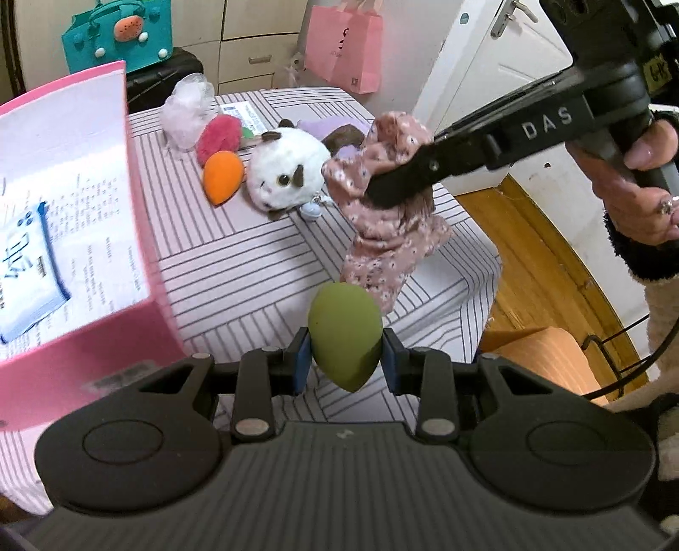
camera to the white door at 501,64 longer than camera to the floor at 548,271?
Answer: no
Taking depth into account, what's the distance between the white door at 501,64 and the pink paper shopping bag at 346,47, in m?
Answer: It's about 0.515 meters.
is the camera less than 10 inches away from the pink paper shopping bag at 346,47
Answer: no
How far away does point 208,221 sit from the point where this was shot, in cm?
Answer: Roughly 27.0 centimeters from the viewpoint.
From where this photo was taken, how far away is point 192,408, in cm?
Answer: That's 6.3 centimeters.
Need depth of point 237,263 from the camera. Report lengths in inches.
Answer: Its depth is about 10.0 inches.
